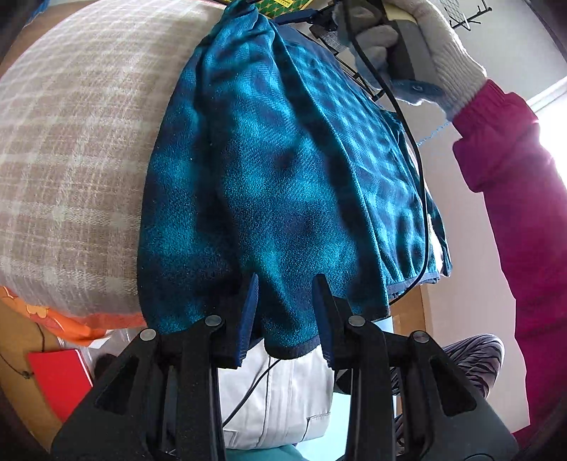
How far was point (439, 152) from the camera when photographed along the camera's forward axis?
43.70 inches

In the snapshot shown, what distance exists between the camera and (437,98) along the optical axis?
0.122 meters

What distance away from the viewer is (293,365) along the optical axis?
366mm

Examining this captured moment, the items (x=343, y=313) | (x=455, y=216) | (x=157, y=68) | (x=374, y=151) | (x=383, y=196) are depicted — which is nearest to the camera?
(x=343, y=313)

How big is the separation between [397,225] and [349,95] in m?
0.328

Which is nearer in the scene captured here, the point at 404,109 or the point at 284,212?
the point at 284,212

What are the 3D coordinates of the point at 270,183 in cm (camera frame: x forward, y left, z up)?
(15.7, 1.0, 2.9)

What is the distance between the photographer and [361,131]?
0.365 metres

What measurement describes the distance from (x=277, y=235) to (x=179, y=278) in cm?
7.0

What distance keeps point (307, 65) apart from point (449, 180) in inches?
47.58

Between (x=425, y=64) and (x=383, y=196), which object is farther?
(x=383, y=196)

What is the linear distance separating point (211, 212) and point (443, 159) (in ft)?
4.908

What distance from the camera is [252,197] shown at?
0.475 ft

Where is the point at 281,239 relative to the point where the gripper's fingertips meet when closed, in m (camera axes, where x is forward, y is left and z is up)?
(0.020, 0.002, 0.024)

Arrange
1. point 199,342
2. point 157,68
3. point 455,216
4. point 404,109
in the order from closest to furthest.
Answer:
point 199,342, point 157,68, point 455,216, point 404,109

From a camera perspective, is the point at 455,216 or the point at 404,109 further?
the point at 404,109

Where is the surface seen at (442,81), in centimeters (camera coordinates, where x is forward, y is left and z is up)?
(10.8, -12.4, 11.2)

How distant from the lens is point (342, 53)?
1.222 m

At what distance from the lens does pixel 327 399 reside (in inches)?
14.72

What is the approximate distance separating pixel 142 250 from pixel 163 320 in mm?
42

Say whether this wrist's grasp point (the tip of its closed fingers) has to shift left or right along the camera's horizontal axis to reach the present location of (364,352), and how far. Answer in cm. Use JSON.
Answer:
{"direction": "right", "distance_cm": 2.8}

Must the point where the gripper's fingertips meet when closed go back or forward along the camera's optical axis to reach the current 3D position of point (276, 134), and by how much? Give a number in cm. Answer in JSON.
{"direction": "forward", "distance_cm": 4.2}

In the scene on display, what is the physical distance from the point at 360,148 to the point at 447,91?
0.676 ft

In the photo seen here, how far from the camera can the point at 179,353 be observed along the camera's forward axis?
0.063m

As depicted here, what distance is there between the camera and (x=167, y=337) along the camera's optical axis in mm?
70

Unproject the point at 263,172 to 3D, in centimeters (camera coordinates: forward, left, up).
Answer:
(15.4, 1.5, 3.7)

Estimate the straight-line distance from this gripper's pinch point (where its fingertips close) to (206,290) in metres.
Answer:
0.048
